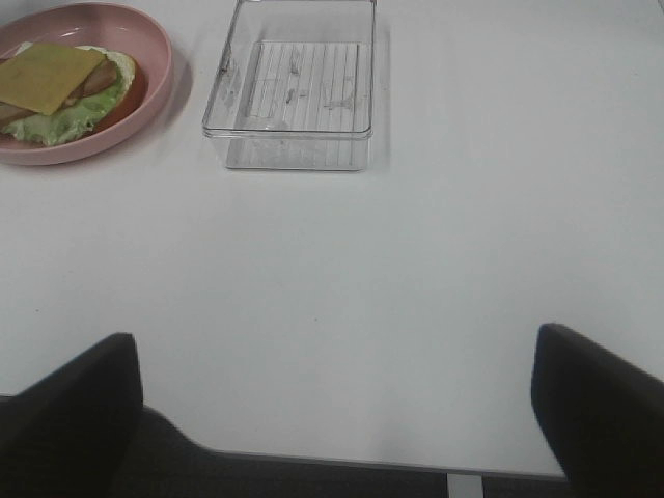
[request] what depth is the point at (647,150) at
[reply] Depth: 42.4 centimeters.
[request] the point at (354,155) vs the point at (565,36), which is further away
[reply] The point at (565,36) is the farther one.
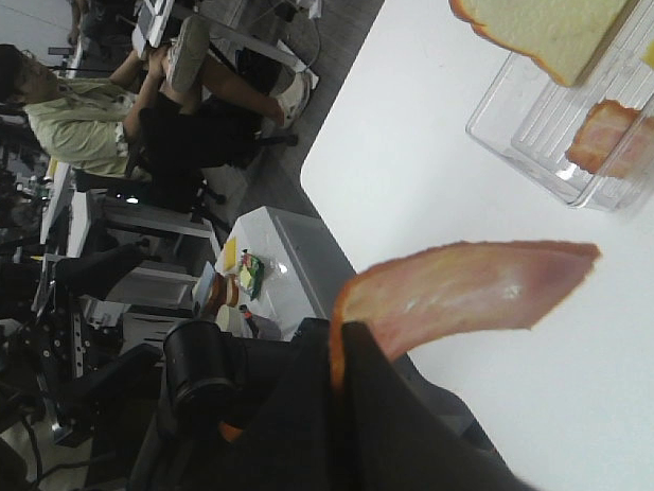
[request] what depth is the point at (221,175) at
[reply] Depth: 282.9 centimeters.
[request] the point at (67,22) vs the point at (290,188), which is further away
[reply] The point at (67,22) is the farther one.
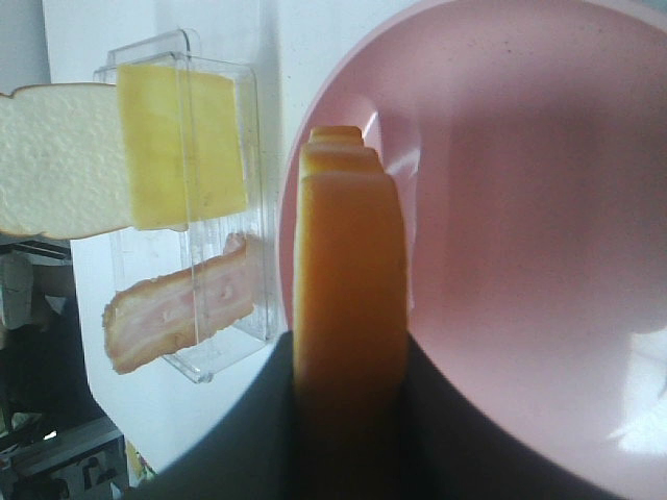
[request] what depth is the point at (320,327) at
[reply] Depth: 8.4 centimeters.
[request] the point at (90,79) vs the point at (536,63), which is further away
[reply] The point at (90,79) is the farther one.
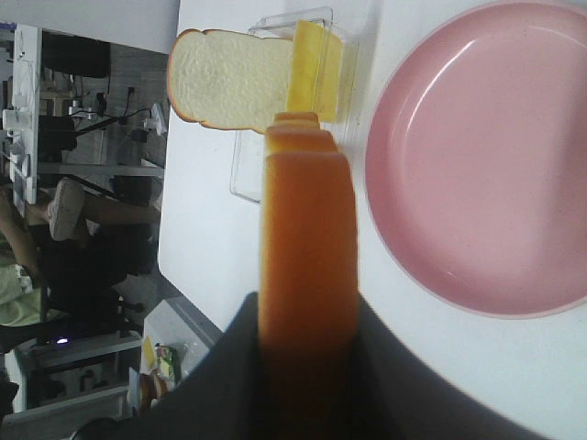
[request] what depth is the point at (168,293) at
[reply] Depth: 238.7 centimeters.
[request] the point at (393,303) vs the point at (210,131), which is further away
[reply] The point at (210,131) is the farther one.
